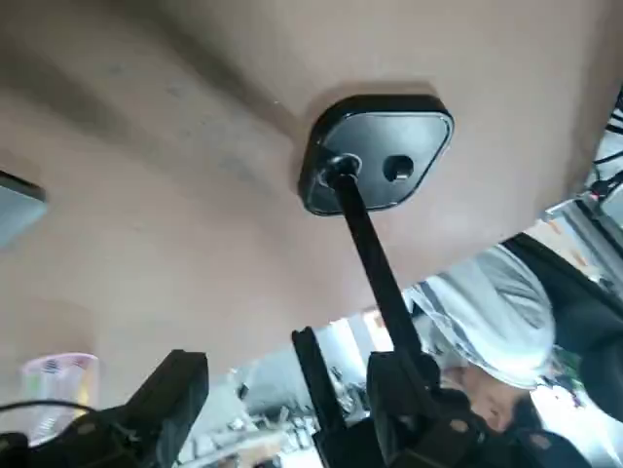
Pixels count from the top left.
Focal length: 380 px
Question: Say whether the spot at pixel (419, 267) is located less than 43 cm from the camera that shot this.
Answer: no

Question: Kindly provide the distance between the spot at pixel (207, 435) and the spot at pixel (29, 380). Give it in centimetres.
Answer: 253.5

Question: What's the camera depth reading for the spot at pixel (220, 181), in centimetres?
Answer: 30.2

Question: Estimate the camera's range to the spot at pixel (207, 435). Give it in centimetres.
Answer: 264.0

Question: Report the point-to-point distance between the spot at pixel (201, 324) and the spot at pixel (559, 235). Give it in centimetres.
Answer: 218.3

Question: Can you tell how far the spot at pixel (559, 235) is from the camera, in centimetres?
Answer: 208.3

Question: What's the z-distance of the spot at pixel (201, 324) from the camera, in centimetres?
Answer: 52.5

